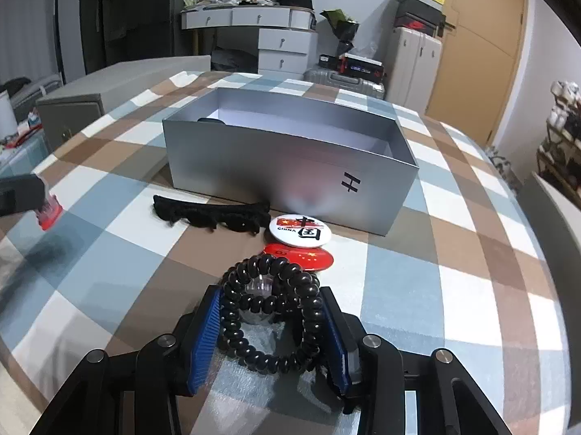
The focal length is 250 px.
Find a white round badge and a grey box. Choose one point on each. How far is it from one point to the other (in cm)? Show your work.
White round badge: pixel (294, 229), depth ≈ 16.5 cm
Grey box: pixel (329, 162), depth ≈ 15.3 cm
Difference in the image plane ≈ 4.9 cm
Depth difference = 16.5 - 15.3 = 1.2 cm
Distance = √(difference in the image plane² + depth difference²) = √(4.9² + 1.2²) = 5.0 cm
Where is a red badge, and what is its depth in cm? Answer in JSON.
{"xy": [316, 259], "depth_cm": 14.2}
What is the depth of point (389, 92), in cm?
127.2
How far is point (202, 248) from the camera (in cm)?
16.2
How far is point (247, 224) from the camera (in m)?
0.171
